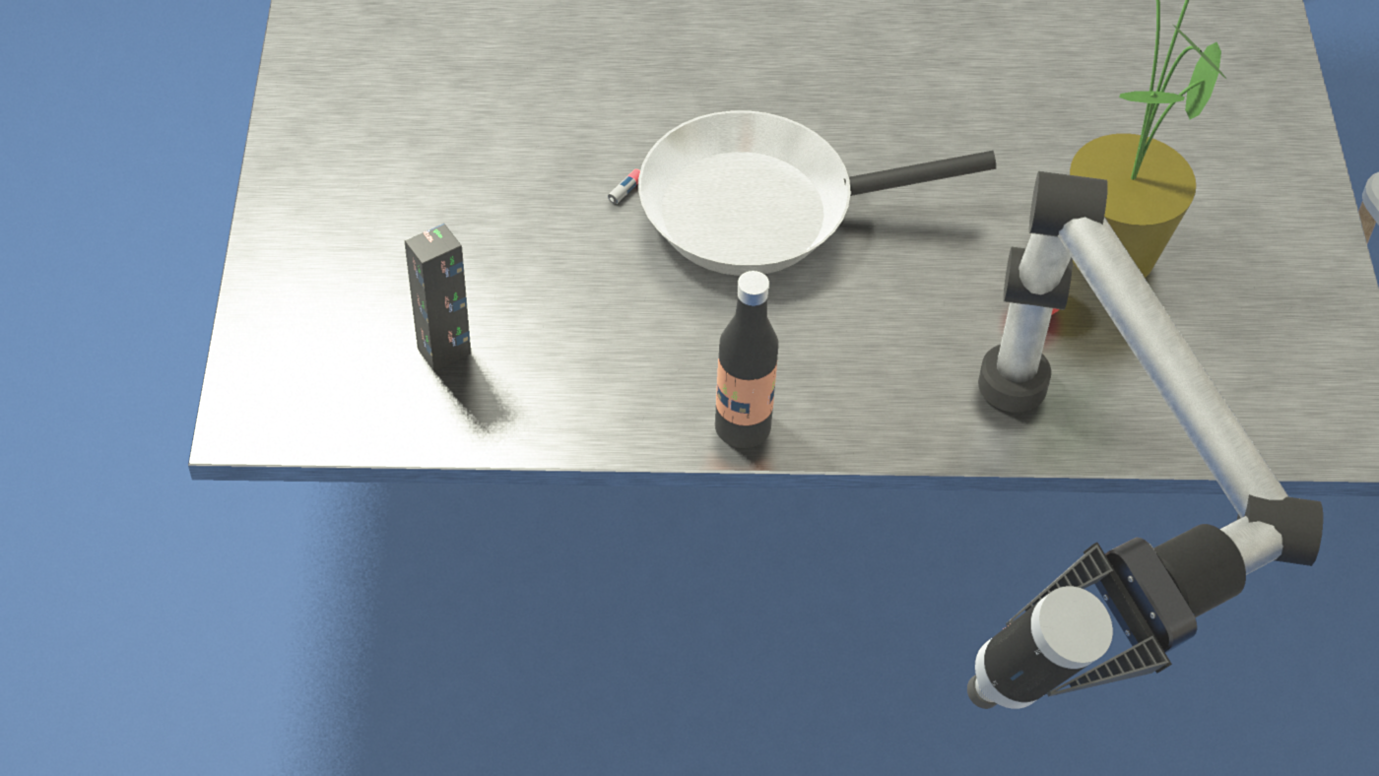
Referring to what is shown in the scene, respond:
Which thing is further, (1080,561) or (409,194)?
(409,194)

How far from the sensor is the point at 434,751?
2864 mm

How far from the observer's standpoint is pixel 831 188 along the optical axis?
2.449m

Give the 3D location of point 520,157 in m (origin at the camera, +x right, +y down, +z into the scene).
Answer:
(-0.197, -0.270, 2.499)

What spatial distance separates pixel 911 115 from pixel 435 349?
670mm

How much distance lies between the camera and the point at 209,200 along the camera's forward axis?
3471mm

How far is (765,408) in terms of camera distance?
2205 mm

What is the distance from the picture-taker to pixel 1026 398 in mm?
2262

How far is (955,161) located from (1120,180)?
19.3 centimetres

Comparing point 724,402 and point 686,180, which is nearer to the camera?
point 724,402

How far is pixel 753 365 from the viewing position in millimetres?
2137

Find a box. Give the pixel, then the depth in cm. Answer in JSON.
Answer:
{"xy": [438, 296], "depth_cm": 221.3}

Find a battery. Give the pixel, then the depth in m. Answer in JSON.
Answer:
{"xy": [624, 187], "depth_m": 2.455}

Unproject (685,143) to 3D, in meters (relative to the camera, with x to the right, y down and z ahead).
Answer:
(-0.005, -0.284, 2.481)

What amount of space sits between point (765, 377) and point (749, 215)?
0.341 m

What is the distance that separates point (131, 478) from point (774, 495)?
3.091ft

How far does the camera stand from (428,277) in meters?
2.181

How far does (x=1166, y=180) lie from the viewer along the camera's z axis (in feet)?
7.643

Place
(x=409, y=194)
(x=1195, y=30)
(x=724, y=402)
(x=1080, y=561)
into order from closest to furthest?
(x=1080, y=561)
(x=724, y=402)
(x=409, y=194)
(x=1195, y=30)
